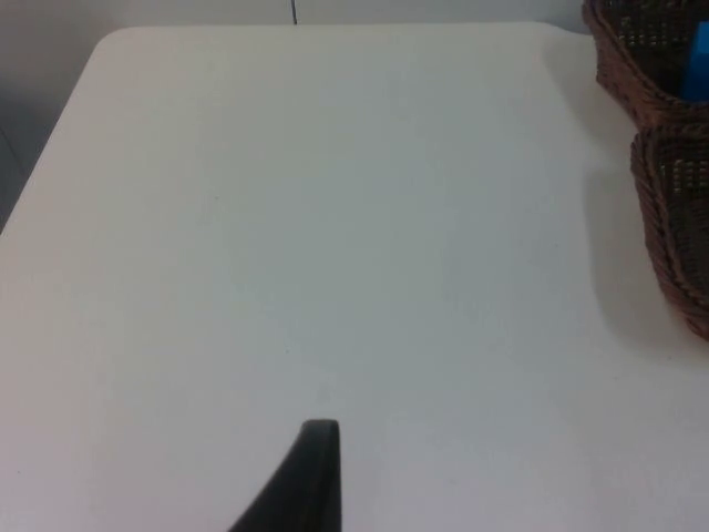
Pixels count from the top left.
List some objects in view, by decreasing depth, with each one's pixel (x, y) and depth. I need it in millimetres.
1. brown wicker basket: [643, 45]; 664 mm
2. brown wicker basket: [670, 163]; 532 mm

